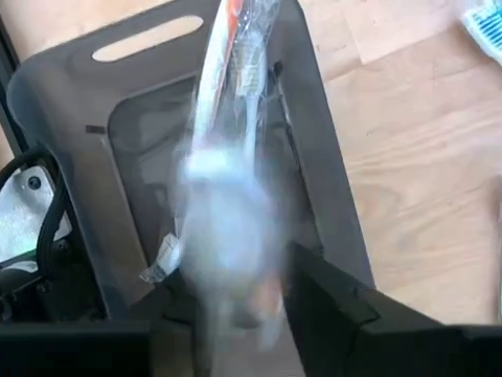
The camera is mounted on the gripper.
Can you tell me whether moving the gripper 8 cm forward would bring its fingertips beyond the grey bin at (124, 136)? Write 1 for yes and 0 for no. 0
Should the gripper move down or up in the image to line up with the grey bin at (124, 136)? up
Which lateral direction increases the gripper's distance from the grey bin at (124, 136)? right
